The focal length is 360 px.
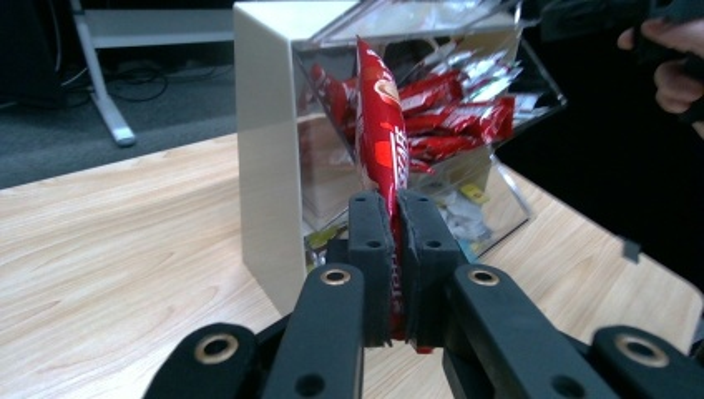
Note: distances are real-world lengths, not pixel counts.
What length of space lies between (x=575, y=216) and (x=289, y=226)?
49.0 cm

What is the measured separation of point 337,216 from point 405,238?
17.8cm

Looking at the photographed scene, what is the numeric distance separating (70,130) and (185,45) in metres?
0.99

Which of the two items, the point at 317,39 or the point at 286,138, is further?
the point at 286,138

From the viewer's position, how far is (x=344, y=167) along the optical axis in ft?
0.80

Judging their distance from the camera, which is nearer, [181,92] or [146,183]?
[146,183]

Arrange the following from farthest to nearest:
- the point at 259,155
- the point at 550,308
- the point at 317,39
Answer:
the point at 550,308
the point at 259,155
the point at 317,39

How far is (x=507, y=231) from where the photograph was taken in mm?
375

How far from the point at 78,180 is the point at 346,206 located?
35.2cm

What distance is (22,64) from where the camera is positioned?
4.014ft

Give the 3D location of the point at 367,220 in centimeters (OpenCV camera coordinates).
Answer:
(0.4, 0.5, 8.9)

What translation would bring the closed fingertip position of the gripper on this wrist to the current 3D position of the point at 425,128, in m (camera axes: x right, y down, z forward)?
(0.035, -0.049, 0.104)

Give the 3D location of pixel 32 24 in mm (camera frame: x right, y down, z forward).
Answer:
(-1024, -562, 1152)

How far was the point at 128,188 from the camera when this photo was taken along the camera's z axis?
0.42 m

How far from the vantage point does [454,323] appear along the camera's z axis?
0.247 ft

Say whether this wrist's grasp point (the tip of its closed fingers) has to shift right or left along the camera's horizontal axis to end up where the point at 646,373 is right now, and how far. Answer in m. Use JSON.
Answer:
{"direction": "right", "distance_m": 0.031}

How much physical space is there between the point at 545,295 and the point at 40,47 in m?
1.61

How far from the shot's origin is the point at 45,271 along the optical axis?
32.9 centimetres

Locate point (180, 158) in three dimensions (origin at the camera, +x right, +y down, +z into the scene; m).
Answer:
(-0.229, -0.054, 0.482)

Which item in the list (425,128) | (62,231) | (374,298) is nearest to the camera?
(374,298)

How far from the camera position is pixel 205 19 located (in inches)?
67.08

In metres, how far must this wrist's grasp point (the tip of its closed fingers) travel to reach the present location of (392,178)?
0.01

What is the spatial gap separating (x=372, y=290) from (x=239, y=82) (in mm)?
214

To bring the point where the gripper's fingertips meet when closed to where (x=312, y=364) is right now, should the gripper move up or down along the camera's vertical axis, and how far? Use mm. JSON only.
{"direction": "down", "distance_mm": 16}

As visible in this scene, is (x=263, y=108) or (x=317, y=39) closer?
(x=317, y=39)

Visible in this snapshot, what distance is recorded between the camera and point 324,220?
0.854 ft

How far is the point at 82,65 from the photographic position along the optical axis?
5.339 ft
